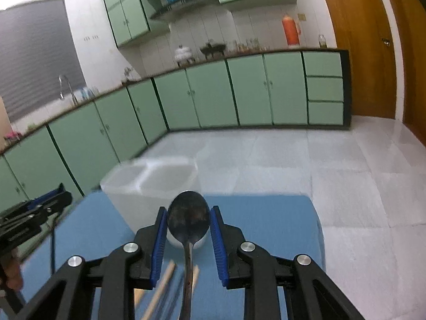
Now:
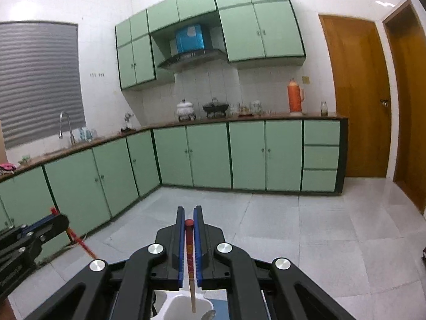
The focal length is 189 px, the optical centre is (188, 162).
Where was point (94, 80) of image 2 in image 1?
[89, 43]
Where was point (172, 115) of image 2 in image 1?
[171, 63]
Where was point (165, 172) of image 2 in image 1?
[171, 117]
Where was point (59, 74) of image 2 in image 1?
[53, 44]
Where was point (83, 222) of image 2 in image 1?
[92, 173]
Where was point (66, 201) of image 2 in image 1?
[74, 155]
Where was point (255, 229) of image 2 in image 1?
[264, 160]
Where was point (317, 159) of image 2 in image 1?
[321, 90]
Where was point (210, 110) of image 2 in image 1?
[208, 52]
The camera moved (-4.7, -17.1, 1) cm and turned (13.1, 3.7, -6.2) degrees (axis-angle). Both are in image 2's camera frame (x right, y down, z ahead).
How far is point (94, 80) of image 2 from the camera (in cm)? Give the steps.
Match in image 1: (89, 43)
Lens distortion: too large to triangulate
Depth ≈ 202.2 cm
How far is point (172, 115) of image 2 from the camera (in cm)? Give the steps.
Match in image 1: (171, 63)
Lens distortion: too large to triangulate
Depth ≈ 269.0 cm
